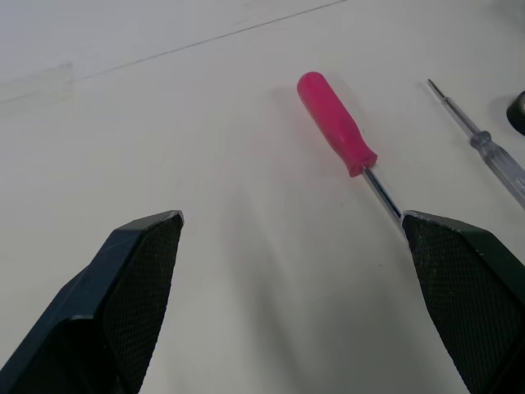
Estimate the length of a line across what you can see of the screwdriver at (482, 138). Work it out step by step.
Physical span ~ 1.3 cm
Edge pixels: (473, 146), (489, 133)
Span in pixels = sqrt((489 - 473)**2 + (146 - 133)**2) = 21 px
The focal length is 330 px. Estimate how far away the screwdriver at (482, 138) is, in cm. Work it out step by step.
Distance = focal length * physical span / span in pixels = 330 * 1.3 / 21 = 20.4 cm
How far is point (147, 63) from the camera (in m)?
0.281
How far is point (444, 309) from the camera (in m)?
0.078
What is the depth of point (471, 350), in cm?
6.8
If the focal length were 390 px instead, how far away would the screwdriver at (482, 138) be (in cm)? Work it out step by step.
Distance = focal length * physical span / span in pixels = 390 * 1.3 / 21 = 24.1 cm
